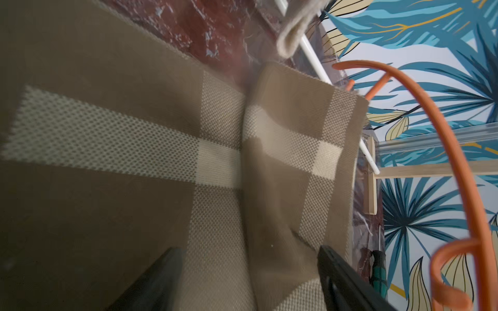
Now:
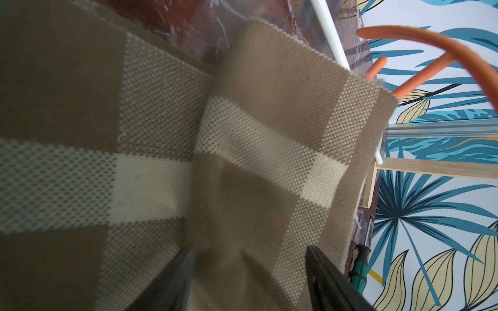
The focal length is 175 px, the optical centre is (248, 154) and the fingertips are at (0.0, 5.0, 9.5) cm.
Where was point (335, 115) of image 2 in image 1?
[329, 114]
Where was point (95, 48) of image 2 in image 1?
[190, 79]
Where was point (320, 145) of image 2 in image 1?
[321, 135]
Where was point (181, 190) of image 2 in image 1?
[235, 168]
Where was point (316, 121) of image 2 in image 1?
[316, 120]
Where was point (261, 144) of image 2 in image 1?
[280, 139]
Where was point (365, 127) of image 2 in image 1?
[350, 121]
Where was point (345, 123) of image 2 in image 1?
[336, 119]
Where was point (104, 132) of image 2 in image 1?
[193, 125]
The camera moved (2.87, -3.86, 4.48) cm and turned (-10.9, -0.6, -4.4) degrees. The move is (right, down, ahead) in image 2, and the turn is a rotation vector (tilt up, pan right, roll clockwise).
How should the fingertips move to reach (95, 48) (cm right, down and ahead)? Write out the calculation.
Same point in image 1: (190, 79)
Lens distortion: small
Without the rotation = (190, 79) rotated by (10.9, 0.6, 4.4) degrees = (194, 31)
Disparity in x = 194 − 95 = 99 px
Pixels from centre = 194 − 248 = -54 px
Depth = (focal length × move right − pixels from centre × move ahead) / disparity = (175 × 2.87 − (-54) × 4.48) / 99 = (502.25 − (-241.92)) / 99 = 744.17 / 99 = 7.5 cm
Right of the camera ≈ -6.6 cm
Down from the camera ≈ -4.3 cm
Offset = (right, down, depth) − fingertips = (-6.6, -4.3, 7.5) − (0.0, 5.0, 9.5) = (-6.6, -9.3, -2.0) cm
Between the fingers? no
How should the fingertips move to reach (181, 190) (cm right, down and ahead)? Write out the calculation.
Same point in image 1: (235, 168)
Lens distortion: small
Without the rotation = (235, 168) rotated by (10.9, 0.6, 4.4) degrees = (237, 134)
Disparity in x = 237 − 181 = 56 px
Pixels from centre = 237 − 248 = -11 px
Depth = (focal length × move right − pixels from centre × move ahead) / disparity = (175 × 2.87 − (-11) × 4.48) / 56 = (502.25 − (-49.28)) / 56 = 551.53 / 56 = 9.8 cm
Right of the camera = (x − centre x) × depth / focal length = (181 − 248) × 9.8 / 175 = -3.8 cm
Down from the camera = (y − centre y) × depth / focal length = (190 − 154) × 9.8 / 175 = 2.0 cm
Offset = (right, down, depth) − fingertips = (-3.8, 2.0, 9.8) − (0.0, 5.0, 9.5) = (-3.8, -3.0, 0.3) cm
Between the fingers? no
